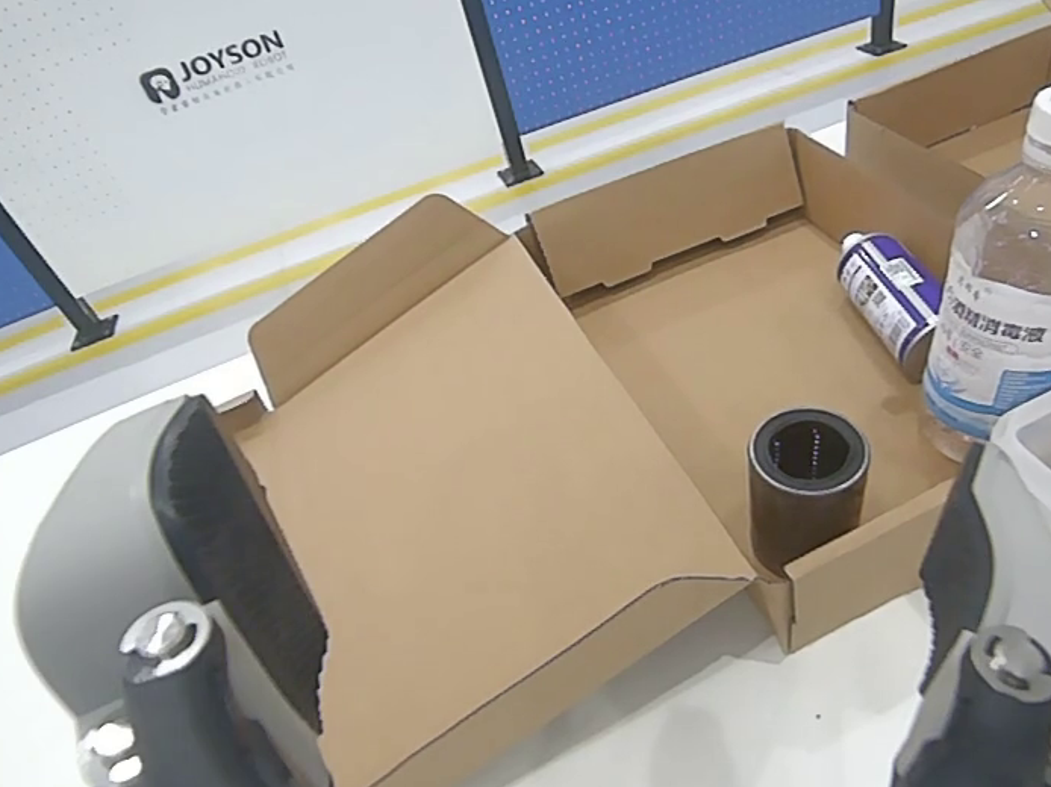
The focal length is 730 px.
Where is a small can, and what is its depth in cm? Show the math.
Pixel: (883, 289)
Endpoints: (867, 320), (927, 273)
Apparent span = √((927 − 867)² + (320 − 273)²) = 76 px
Real span ≈ 4.3 cm
Depth = focal length × real span ÷ apparent span = 730 × 4.3 ÷ 76 = 41.3 cm
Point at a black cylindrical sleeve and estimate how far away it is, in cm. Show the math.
Pixel: (806, 482)
Endpoints: (748, 492), (865, 492)
Apparent span = 865 − 748 = 117 px
Real span ≈ 4.8 cm
Depth = focal length × real span ÷ apparent span = 730 × 4.8 ÷ 117 = 29.9 cm
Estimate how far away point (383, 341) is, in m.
0.485
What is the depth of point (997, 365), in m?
0.319
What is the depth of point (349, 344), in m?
0.496
